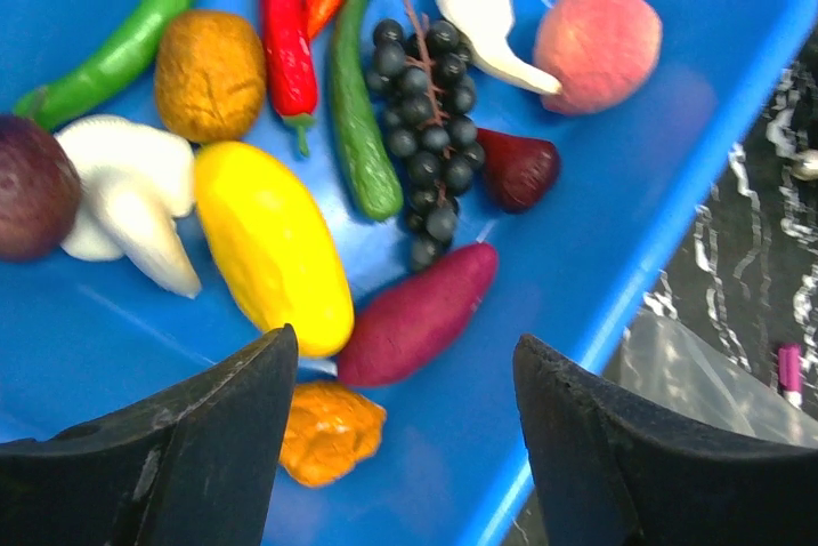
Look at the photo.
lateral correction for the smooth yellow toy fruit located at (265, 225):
0.067 meters left.
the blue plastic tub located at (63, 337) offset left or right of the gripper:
0.148 meters left.
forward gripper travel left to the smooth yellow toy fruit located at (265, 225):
0.088 meters.
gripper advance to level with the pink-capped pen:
0.142 meters.
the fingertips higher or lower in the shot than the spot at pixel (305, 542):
Higher.
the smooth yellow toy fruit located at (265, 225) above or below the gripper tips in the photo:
Above.
